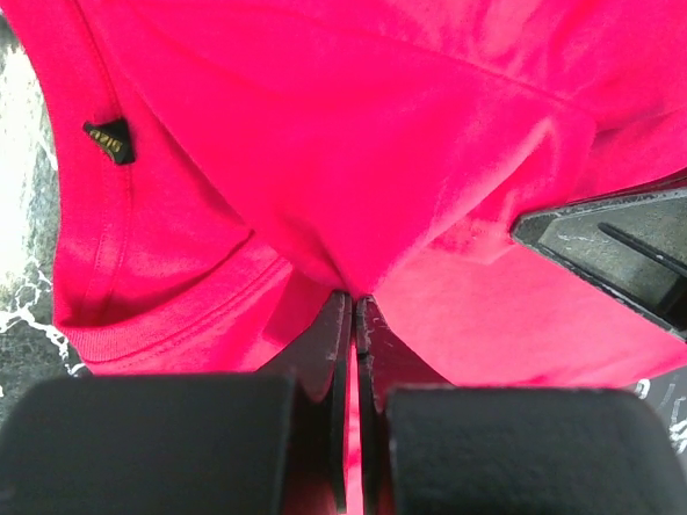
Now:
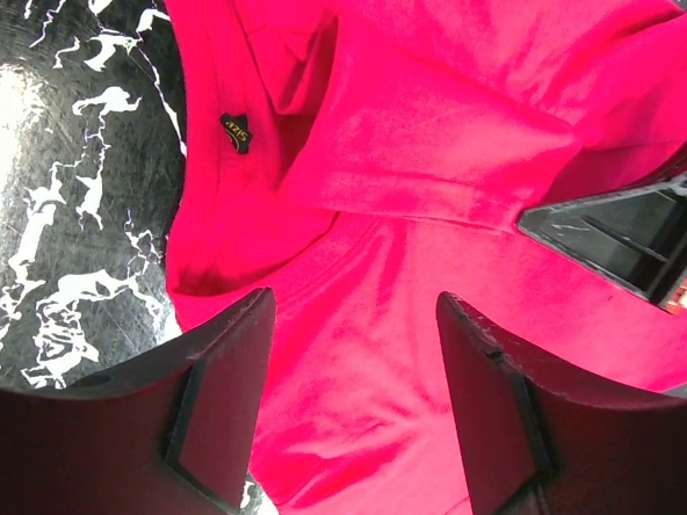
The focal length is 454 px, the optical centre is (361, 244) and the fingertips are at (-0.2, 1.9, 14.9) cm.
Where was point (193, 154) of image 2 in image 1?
[64, 170]
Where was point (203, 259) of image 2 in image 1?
[99, 283]
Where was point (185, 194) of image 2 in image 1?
[62, 214]
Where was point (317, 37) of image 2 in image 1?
[188, 13]
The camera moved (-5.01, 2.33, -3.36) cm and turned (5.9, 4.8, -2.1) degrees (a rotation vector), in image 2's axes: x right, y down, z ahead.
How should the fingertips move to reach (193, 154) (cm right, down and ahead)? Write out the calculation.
In image 1: (64, 170)
Lens distortion: small
Corrected for the turn = (64, 170) rotated by (-5.9, -4.8, 2.1) degrees = (13, 202)
Parallax in x = 13 - 193 = -180 px
Pixels from centre = 13 - 361 = -348 px
Depth = (focal length * move right - pixels from centre * move ahead) / parallax = (454 * (-5.01) - (-348) * (-3.36)) / (-180) = (-2274.54 - 1169.28) / (-180) = -3443.82 / (-180) = 19.1 cm
Right of the camera = (x - centre x) * depth / focal length = (193 - 361) * 19.1 / 454 = -7.1 cm
Down from the camera = (y - centre y) * depth / focal length = (154 - 244) * 19.1 / 454 = -3.8 cm
Offset = (right, down, depth) - fingertips = (-7.1, -3.8, 19.1) - (-0.2, 1.9, 14.9) = (-6.9, -5.7, 4.2) cm
Would the fingertips close on that exact spot? no
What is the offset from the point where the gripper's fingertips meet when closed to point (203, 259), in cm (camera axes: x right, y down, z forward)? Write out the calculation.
In image 1: (99, 283)
Lens distortion: small
Corrected for the turn = (99, 283) rotated by (-5.9, -4.8, 2.1) degrees = (39, 323)
Parallax in x = 39 - 203 = -164 px
Pixels from centre = 39 - 361 = -322 px
Depth = (focal length * move right - pixels from centre * move ahead) / parallax = (454 * (-5.01) - (-322) * (-3.36)) / (-164) = (-2274.54 - 1081.92) / (-164) = -3356.46 / (-164) = 20.5 cm
Right of the camera = (x - centre x) * depth / focal length = (203 - 361) * 20.5 / 454 = -7.1 cm
Down from the camera = (y - centre y) * depth / focal length = (259 - 244) * 20.5 / 454 = 0.7 cm
Offset = (right, down, depth) - fingertips = (-7.1, 0.7, 20.5) - (-0.2, 1.9, 14.9) = (-6.9, -1.2, 5.6) cm
Would the fingertips close on that exact spot? no
